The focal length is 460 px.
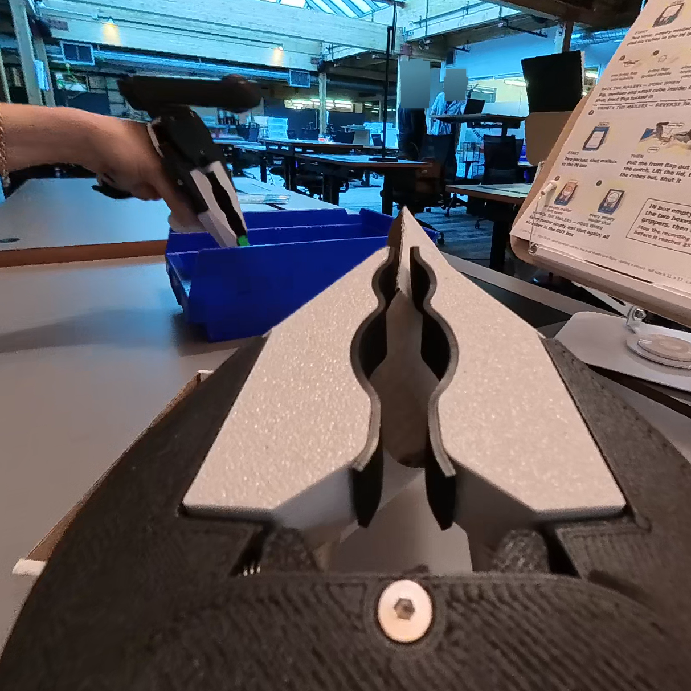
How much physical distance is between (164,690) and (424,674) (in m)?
0.03

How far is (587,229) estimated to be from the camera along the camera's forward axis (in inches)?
16.63

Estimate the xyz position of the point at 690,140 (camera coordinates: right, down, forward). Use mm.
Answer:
(310, -184, 353)

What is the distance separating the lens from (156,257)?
81.1cm

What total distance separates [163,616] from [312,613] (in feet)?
0.05

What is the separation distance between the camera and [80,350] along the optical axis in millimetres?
485

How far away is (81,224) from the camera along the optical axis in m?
0.95

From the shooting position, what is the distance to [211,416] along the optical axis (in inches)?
3.24

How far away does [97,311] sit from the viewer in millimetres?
579

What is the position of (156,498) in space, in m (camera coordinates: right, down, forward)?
(-0.025, 0.020, 0.072)

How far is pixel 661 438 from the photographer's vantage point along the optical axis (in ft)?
0.23

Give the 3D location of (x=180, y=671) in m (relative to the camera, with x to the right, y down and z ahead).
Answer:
(-0.015, 0.031, 0.052)

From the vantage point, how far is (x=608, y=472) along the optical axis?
2.61 inches

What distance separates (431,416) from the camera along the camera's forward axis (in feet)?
0.26
